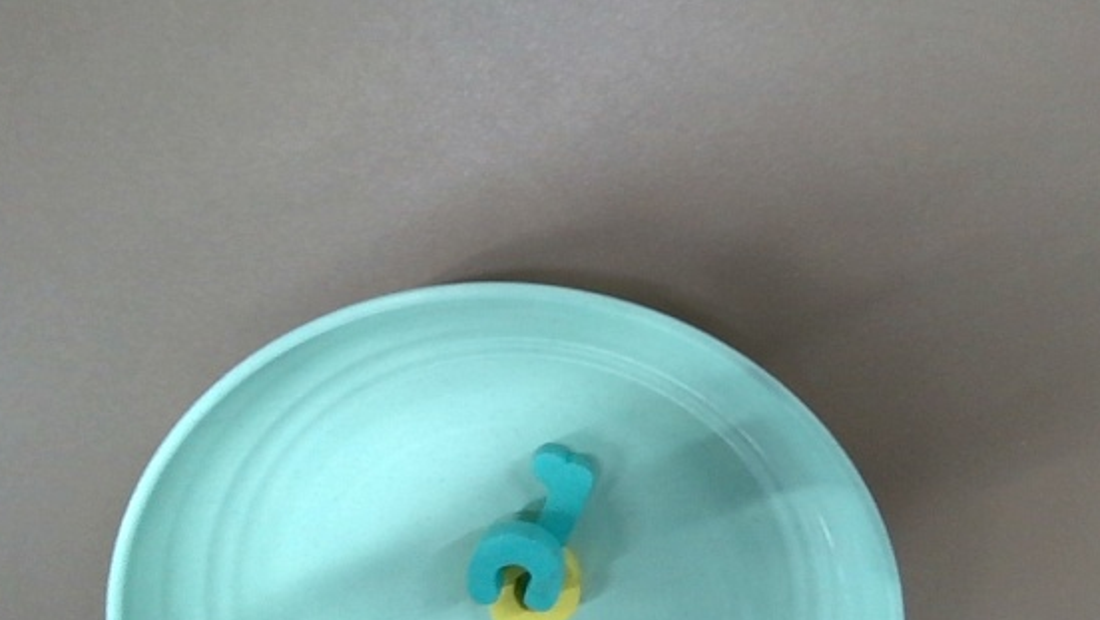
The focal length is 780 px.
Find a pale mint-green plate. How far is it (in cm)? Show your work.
Pixel: (309, 515)
Edges: (112, 571), (895, 571)
Apparent size = 895 - 112 = 783 px
Physical size ≈ 18.6 cm
Depth = focal length × physical size / apparent size = 780 × 18.6 / 783 = 18.5 cm
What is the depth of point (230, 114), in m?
0.178
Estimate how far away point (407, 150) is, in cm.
18.1
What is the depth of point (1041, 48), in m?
0.181
